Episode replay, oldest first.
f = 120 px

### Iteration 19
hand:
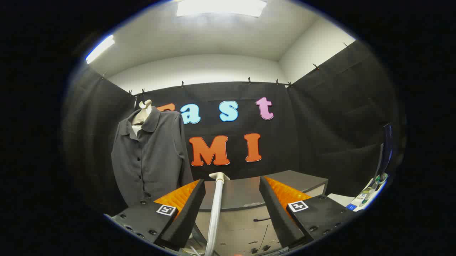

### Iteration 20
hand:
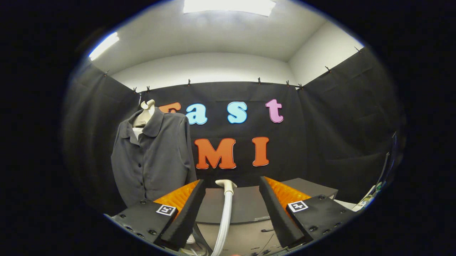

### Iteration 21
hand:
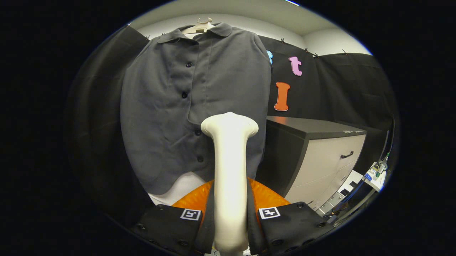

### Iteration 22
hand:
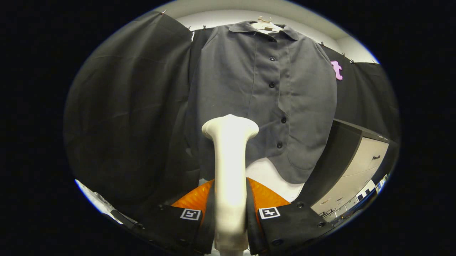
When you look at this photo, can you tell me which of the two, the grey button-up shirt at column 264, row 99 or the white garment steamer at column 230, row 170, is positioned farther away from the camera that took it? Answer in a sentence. The farther one is the grey button-up shirt.
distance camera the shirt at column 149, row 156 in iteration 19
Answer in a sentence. Its depth is about 40.5 cm.
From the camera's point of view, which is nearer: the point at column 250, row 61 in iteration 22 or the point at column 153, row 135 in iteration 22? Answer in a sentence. The point at column 250, row 61 in iteration 22 is closer to the camera.
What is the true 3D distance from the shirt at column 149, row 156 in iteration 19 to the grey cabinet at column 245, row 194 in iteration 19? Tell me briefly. approx 43.9 cm
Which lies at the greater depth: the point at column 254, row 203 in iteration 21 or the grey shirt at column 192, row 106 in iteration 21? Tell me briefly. Probably the grey shirt at column 192, row 106 in iteration 21.
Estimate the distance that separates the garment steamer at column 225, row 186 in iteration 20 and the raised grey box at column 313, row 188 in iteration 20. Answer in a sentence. It comes to 41.1 cm.
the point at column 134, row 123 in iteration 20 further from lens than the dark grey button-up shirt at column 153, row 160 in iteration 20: Yes
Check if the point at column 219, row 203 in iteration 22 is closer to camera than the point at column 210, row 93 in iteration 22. Yes
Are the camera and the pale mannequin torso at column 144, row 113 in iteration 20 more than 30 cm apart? Yes
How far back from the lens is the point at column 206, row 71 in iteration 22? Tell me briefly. Around 27.2 cm.
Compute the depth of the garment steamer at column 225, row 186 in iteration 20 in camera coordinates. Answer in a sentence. I'd estimate 45.5 cm.
